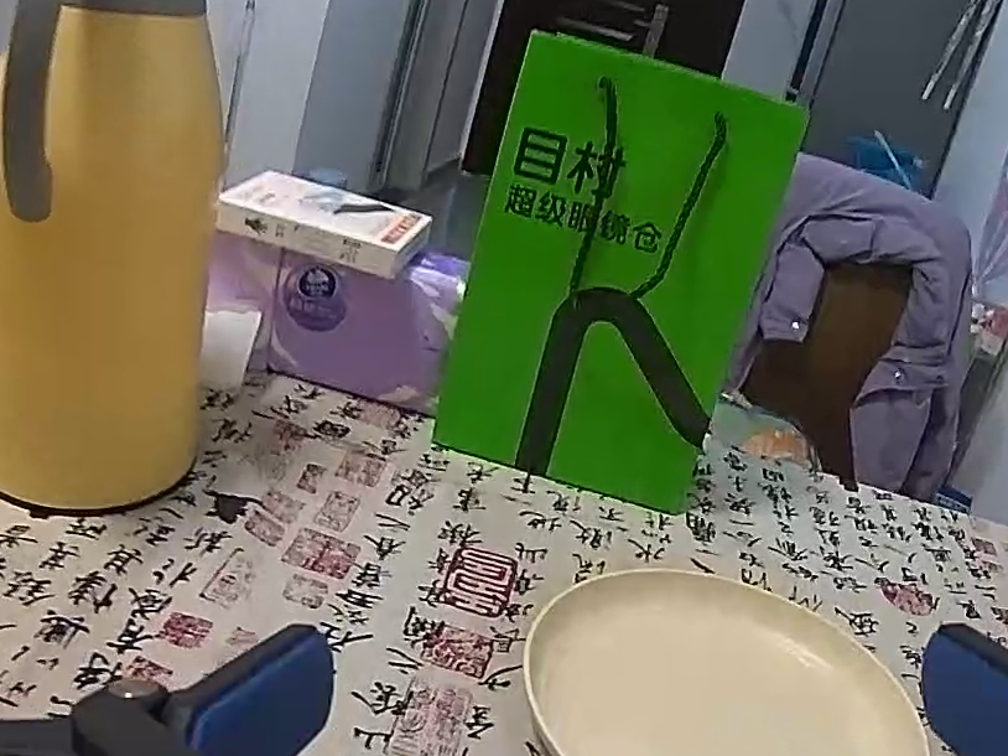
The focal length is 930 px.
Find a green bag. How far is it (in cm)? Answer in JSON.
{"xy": [637, 186], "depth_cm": 54.6}
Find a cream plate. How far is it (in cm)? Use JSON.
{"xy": [671, 690], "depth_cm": 45.0}
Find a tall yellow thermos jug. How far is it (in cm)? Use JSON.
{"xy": [93, 164], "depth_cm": 35.7}
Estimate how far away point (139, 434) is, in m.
0.43
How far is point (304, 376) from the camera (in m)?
0.63
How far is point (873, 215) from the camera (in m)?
1.24
